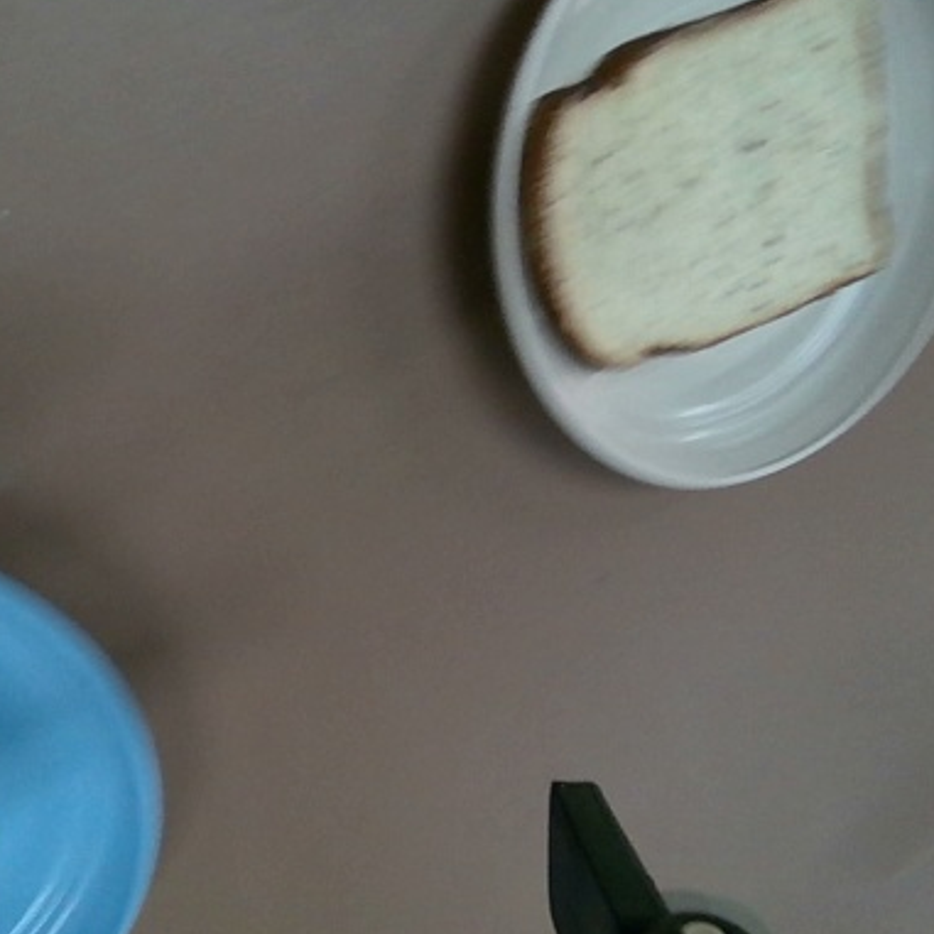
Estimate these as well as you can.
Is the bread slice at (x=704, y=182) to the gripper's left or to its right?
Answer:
right
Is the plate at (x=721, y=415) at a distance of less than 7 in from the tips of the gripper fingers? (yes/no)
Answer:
no
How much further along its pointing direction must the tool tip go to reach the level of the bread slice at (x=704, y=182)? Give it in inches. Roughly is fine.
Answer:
6
